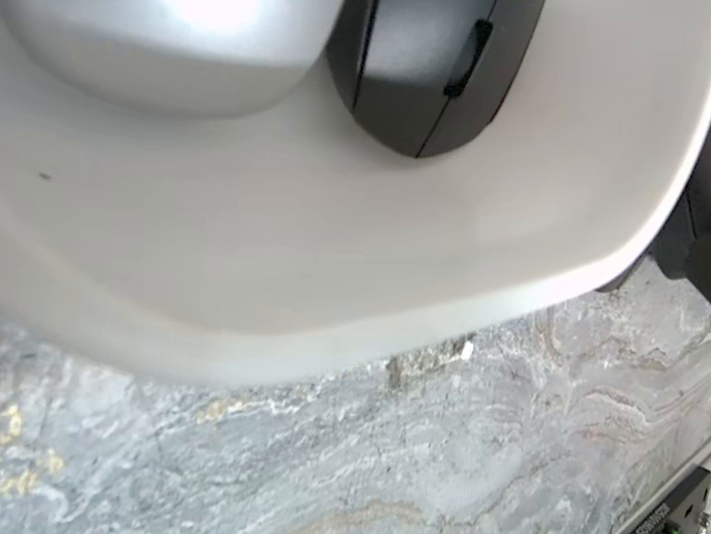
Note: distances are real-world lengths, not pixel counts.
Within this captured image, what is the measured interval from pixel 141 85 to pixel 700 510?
19.40 inches

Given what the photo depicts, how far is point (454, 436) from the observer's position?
227mm

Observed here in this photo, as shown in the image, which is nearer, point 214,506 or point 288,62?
point 288,62

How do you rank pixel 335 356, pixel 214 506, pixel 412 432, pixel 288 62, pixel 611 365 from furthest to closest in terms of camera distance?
pixel 611 365, pixel 412 432, pixel 214 506, pixel 288 62, pixel 335 356

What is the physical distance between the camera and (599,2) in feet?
0.486

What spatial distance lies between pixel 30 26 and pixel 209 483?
0.102 m

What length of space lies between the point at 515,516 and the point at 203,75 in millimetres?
227

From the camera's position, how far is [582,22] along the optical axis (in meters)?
0.151

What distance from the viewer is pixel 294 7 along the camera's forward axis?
11.0 cm

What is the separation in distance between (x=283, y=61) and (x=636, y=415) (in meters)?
0.305

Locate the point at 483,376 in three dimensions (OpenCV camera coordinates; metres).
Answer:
(0.045, 0.035, 0.229)

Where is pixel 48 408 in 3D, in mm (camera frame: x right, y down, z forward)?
(-53, 23, 130)

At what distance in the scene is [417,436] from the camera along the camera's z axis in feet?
0.694

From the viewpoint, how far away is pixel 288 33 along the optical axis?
0.112 m

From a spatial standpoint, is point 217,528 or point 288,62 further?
point 217,528

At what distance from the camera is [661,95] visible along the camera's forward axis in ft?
0.457

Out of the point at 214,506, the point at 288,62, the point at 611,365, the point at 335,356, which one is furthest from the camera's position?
the point at 611,365

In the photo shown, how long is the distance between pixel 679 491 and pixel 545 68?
375 millimetres

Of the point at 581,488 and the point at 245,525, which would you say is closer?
the point at 245,525

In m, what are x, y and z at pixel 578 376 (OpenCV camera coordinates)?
(0.098, 0.044, 0.282)

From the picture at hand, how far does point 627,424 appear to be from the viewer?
34.0 cm

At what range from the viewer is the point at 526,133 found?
0.510ft

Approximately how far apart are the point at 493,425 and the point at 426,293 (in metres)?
0.160
